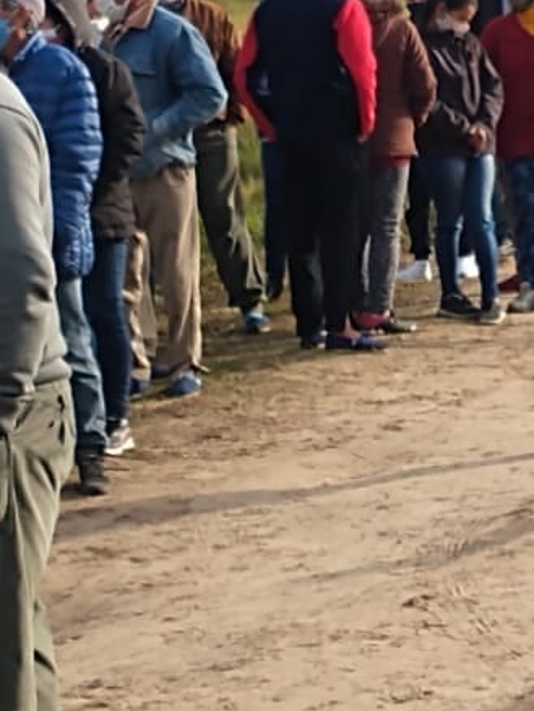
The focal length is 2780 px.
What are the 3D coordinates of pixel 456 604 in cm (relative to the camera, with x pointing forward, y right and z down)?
(865, 59, 78)

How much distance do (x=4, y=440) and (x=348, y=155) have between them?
7276 mm

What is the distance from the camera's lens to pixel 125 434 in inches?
450

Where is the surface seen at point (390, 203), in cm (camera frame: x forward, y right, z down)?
(1345, 60, -73)

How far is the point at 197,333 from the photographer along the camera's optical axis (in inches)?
500

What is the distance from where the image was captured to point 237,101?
44.2ft

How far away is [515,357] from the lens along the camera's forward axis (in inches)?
512

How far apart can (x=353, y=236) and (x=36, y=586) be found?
23.9 feet

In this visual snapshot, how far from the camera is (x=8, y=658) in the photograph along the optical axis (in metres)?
5.72

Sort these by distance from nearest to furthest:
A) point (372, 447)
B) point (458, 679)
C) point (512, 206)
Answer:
point (458, 679), point (372, 447), point (512, 206)

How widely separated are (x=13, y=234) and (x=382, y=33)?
7927mm

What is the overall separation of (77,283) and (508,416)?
2.26 meters

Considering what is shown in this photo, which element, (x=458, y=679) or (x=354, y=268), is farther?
(x=354, y=268)

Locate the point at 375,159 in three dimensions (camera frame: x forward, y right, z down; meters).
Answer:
(13.32, 0.52, -0.93)

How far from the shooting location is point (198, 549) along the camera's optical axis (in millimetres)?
9811

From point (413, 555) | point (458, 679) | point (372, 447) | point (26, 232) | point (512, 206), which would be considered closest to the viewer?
point (26, 232)

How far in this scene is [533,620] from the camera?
837cm

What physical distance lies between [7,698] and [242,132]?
600 inches

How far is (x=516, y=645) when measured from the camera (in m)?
8.12

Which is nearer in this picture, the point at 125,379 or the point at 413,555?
the point at 413,555

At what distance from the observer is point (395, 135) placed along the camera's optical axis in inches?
523

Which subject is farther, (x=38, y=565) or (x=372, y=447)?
(x=372, y=447)

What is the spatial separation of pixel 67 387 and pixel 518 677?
238cm
